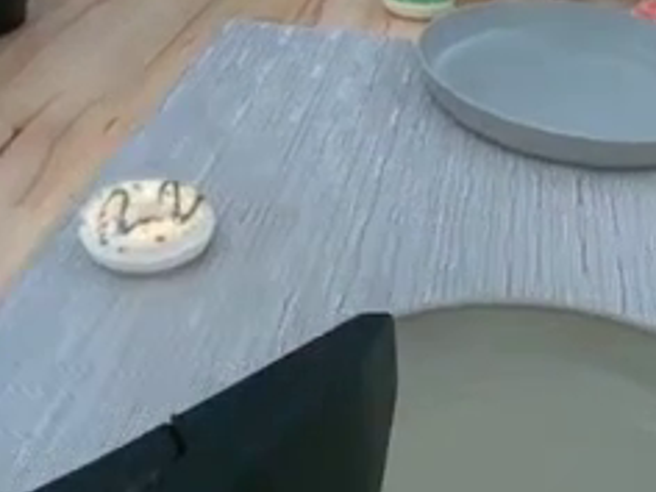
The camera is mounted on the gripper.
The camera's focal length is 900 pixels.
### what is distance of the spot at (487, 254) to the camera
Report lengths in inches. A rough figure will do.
I'd say 15 in.

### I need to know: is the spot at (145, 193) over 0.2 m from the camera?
yes

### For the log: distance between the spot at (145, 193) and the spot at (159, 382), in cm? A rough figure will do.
Close to 9 cm.

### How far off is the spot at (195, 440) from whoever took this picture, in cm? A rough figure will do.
Roughly 8 cm from the viewpoint.

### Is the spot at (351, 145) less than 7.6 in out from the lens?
no

